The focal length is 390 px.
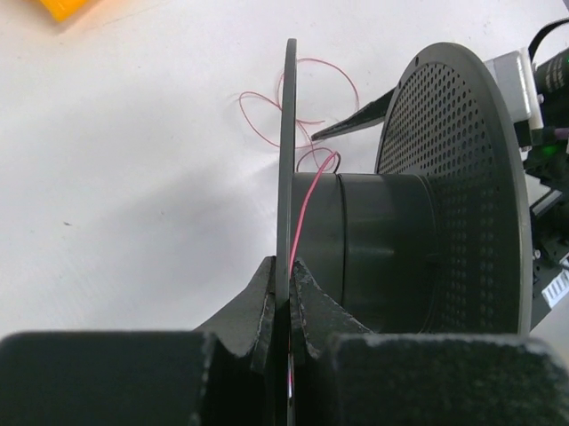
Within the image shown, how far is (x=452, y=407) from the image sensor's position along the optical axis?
0.097 feet

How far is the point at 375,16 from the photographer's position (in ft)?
1.674

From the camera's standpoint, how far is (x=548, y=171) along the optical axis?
33.9 centimetres

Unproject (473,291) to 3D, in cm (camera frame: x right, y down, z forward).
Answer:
(6.8, 2.8, 13.6)

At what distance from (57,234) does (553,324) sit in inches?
24.65

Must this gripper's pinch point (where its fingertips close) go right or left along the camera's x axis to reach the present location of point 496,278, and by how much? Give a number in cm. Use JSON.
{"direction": "right", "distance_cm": 6.8}

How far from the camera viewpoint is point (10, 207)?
14.18 inches

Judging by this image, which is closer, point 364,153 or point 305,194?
point 305,194

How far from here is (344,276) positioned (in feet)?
0.550

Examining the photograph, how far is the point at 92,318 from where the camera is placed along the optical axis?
36.7 centimetres

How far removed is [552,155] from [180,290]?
37.0 centimetres

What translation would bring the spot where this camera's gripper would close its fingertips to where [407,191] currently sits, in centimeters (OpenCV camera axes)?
(5.6, -3.0, 3.0)

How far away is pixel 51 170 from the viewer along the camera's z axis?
374 millimetres

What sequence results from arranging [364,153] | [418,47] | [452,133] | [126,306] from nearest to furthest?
1. [452,133]
2. [126,306]
3. [364,153]
4. [418,47]

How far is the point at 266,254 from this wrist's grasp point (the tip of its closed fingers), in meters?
0.277

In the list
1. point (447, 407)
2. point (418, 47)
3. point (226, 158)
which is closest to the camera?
point (447, 407)

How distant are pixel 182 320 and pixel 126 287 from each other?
6.4cm

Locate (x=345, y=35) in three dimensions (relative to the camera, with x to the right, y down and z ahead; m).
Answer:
(0.078, -0.226, 0.492)

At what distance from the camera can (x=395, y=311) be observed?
0.168 m

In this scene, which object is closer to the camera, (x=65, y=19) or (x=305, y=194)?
(x=305, y=194)

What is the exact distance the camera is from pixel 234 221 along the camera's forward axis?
41.9 cm

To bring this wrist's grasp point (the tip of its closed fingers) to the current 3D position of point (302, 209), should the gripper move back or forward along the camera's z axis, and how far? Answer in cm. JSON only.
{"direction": "forward", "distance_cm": 2.5}

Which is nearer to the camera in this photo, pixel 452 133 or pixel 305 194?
pixel 452 133

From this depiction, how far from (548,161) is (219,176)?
318 mm

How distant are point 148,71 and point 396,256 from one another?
1.171 feet

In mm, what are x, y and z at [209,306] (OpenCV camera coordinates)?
(-78, 97, 399)

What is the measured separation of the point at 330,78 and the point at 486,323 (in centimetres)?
40.5
